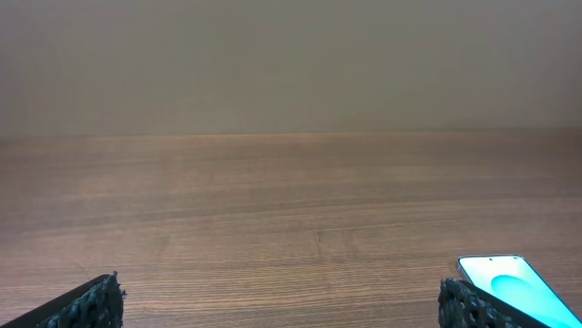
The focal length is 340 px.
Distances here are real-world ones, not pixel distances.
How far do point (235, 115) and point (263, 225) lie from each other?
274mm

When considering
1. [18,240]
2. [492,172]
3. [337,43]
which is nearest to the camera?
[18,240]

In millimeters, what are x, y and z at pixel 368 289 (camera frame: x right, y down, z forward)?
(72, 117, 315)

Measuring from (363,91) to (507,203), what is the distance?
0.956 ft

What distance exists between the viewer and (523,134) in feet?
2.15

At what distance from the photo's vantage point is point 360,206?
434 millimetres

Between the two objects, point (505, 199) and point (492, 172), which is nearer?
point (505, 199)

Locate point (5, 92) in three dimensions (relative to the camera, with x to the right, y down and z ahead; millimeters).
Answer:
(-469, -118, 554)

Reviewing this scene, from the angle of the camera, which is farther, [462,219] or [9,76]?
[9,76]

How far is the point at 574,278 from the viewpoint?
33.1 centimetres

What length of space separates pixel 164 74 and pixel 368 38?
13.51 inches

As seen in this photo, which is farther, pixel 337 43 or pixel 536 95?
pixel 536 95

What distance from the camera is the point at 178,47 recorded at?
548 millimetres

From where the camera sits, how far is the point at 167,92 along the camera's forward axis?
58.0 cm

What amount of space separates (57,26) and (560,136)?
2.922 feet

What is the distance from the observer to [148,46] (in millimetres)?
543

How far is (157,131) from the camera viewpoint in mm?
611

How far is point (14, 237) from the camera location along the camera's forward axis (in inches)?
14.40

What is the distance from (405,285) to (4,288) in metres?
0.37

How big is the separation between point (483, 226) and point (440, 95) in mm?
309

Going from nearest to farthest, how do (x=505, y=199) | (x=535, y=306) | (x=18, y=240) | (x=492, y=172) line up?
(x=535, y=306) < (x=18, y=240) < (x=505, y=199) < (x=492, y=172)

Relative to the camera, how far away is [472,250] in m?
0.36

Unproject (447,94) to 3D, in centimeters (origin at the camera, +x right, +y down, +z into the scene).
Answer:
(28.8, -12.8, 63.3)
